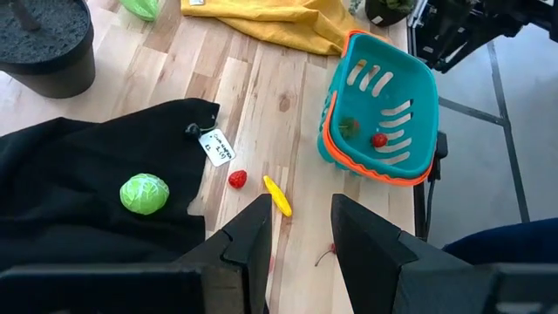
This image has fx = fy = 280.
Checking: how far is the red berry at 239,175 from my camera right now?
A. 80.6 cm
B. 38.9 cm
B.
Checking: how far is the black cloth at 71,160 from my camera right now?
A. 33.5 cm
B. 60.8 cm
A.
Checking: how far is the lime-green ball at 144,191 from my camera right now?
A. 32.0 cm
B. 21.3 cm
A.
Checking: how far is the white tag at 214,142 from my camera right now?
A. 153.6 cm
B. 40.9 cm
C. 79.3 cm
B.
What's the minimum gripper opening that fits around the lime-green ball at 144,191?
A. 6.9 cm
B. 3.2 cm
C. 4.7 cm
C.
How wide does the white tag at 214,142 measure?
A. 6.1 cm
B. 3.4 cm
B.
